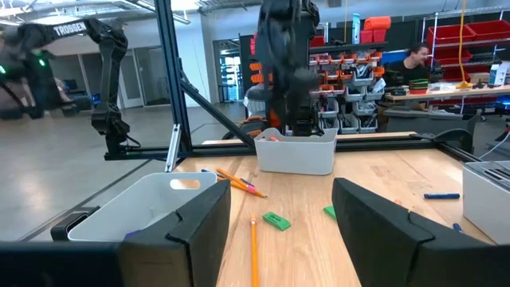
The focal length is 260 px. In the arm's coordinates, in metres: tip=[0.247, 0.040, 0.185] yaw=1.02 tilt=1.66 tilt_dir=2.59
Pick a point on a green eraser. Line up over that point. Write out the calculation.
Green eraser: at (273, 219)
Where the gripper would land: below the image
Offset right in the image ≈ 0.001 m
Offset up in the image ≈ 0.280 m
Image right, in the arm's axes = (cos(yaw), sin(yaw)) = (cos(1.02), sin(1.02)) = (0.523, 0.852)
Image up, in the arm's axes = (-sin(yaw), cos(yaw)) = (-0.852, 0.523)
Move = offset right × image right + offset up × image up = 0.001 × (0.523, 0.852) + 0.280 × (-0.852, 0.523) = (-0.238, 0.147) m
Goal = tip + move = (0.247, 0.040) + (-0.238, 0.147) = (0.009, 0.187) m
Length of the move = √((-0.238)² + 0.147²) = 0.280 m
Lined up already (within 0.02 m)? 0.280 ≥ 0.02, so no
